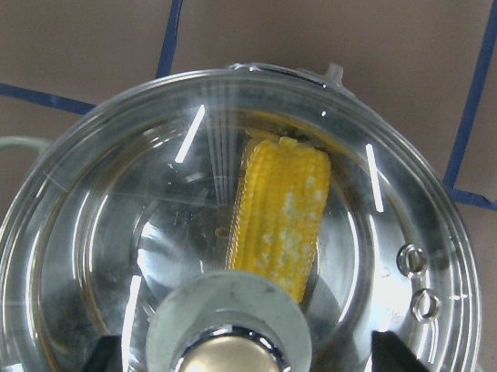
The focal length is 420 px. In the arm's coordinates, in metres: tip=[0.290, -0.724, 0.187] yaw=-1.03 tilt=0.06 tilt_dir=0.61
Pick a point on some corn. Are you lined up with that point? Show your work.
Corn: pixel (282, 193)
Where the gripper would land: (244, 343)
Error right in the image: about 0.029 m
Error up in the image: about 0.052 m
Image right, in the arm's axes = (cos(yaw), sin(yaw)) = (cos(-1.03), sin(-1.03)) = (0.515, -0.857)
Image up, in the arm's axes = (-sin(yaw), cos(yaw)) = (0.857, 0.515)
Move = error right * image right + error up * image up = 0.029 * (0.515, -0.857) + 0.052 * (0.857, 0.515) = (0.059, 0.002) m
Goal = tip + move = (0.290, -0.724) + (0.059, 0.002) = (0.349, -0.722) m
Distance to move = sqrt(0.059^2 + 0.002^2) = 0.059 m
Lined up (within 0.02 m)? 0.059 >= 0.02, so no
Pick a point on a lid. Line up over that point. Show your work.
Lid: pixel (126, 202)
Where the gripper would land: (244, 343)
Error right in the image: about -0.070 m
Error up in the image: about 0.045 m
Image right, in the arm's axes = (cos(yaw), sin(yaw)) = (cos(-1.03), sin(-1.03)) = (0.515, -0.857)
Image up, in the arm's axes = (-sin(yaw), cos(yaw)) = (0.857, 0.515)
Move = error right * image right + error up * image up = -0.070 * (0.515, -0.857) + 0.045 * (0.857, 0.515) = (0.003, 0.083) m
Goal = tip + move = (0.290, -0.724) + (0.003, 0.083) = (0.293, -0.641) m
Distance to move = sqrt(0.003^2 + 0.083^2) = 0.083 m
Lined up to begin with (within 0.02 m)? 0.083 >= 0.02, so no
